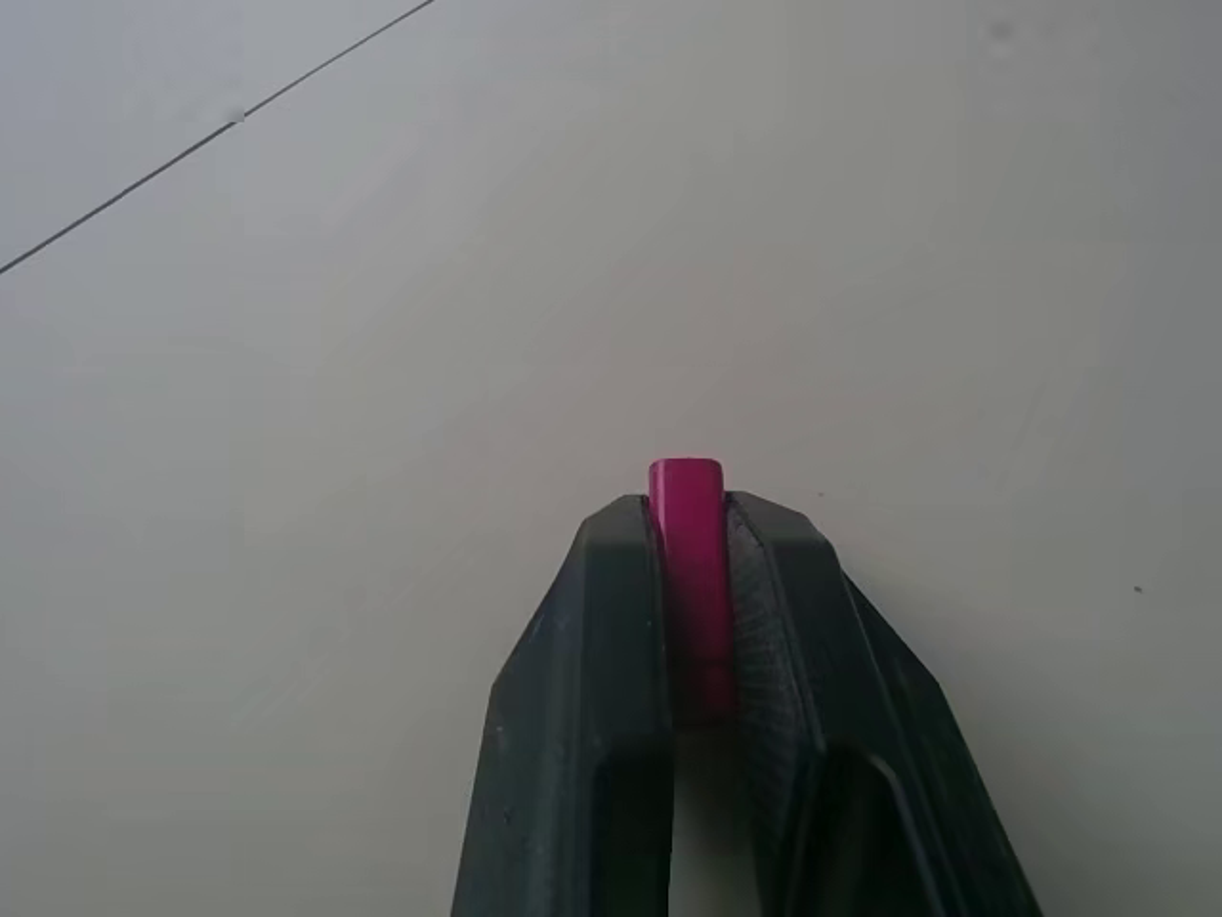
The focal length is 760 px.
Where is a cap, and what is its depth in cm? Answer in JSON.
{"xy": [692, 556], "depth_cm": 8.7}
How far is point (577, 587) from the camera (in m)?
0.072
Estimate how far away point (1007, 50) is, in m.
0.168
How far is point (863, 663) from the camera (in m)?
0.064
